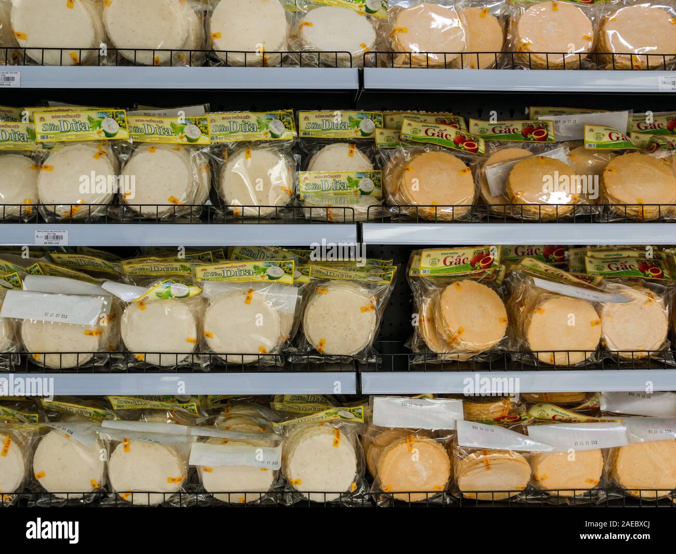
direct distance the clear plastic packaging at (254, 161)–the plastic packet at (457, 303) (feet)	1.6
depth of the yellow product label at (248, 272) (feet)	4.6
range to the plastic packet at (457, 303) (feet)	4.6
